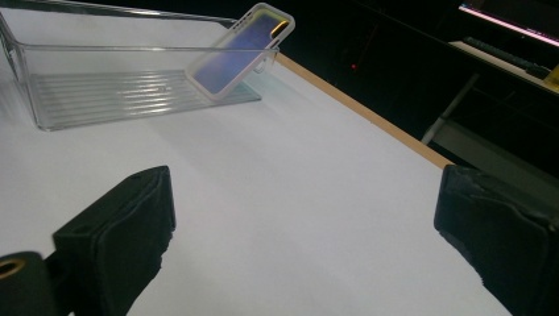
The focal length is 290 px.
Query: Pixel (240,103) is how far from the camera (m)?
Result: The depth is 0.377 metres.
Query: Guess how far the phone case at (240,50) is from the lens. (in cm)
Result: Looks like 32.5 centimetres.
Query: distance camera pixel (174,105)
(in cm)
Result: About 32.4 centimetres from the camera.
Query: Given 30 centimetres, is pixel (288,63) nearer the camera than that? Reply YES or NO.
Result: NO.
